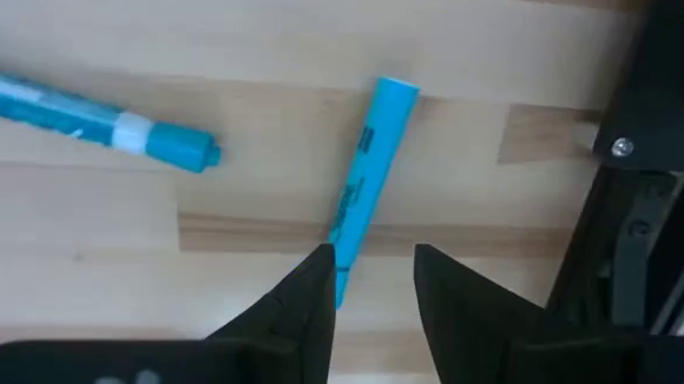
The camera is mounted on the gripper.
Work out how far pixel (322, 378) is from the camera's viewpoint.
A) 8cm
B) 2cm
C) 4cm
A)
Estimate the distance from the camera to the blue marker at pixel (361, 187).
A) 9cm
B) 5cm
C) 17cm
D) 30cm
C)
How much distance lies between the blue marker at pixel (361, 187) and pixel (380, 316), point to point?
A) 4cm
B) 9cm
B)
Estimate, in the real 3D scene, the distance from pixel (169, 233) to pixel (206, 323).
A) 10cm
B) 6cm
B)
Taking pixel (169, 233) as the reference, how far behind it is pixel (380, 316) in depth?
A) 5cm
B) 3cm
B)
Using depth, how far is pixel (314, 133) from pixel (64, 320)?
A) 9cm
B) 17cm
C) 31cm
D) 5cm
B)
